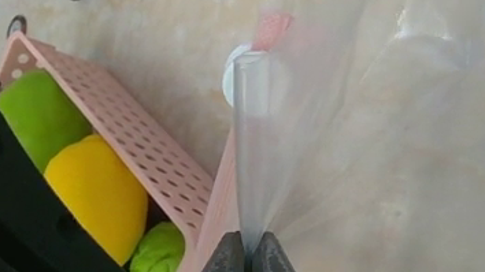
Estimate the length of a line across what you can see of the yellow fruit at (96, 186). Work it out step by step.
True size: about 7.2 cm
Edge pixels: (64, 149), (141, 239)
Size in the image = sqrt((141 - 64)^2 + (239 - 149)^2) = 118 px
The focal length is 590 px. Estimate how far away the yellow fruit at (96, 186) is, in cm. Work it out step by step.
Distance from the camera = focal length * true size / size in the image = 590 * 7.2 / 118 = 36.0 cm
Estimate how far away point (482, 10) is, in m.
0.308
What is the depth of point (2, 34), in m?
0.687
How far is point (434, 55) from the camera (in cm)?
32.3
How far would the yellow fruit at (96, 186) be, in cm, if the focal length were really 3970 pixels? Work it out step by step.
Distance from the camera = focal length * true size / size in the image = 3970 * 7.2 / 118 = 242.2 cm
